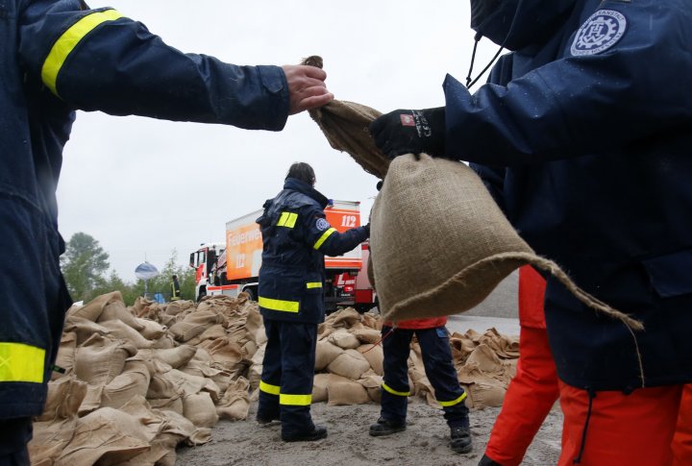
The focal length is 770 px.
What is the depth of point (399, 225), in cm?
132.2
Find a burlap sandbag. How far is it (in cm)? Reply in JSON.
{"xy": [433, 227], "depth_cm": 129.8}
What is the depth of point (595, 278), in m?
1.334
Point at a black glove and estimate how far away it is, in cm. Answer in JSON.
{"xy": [410, 132], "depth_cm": 134.9}
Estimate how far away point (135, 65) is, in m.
1.319
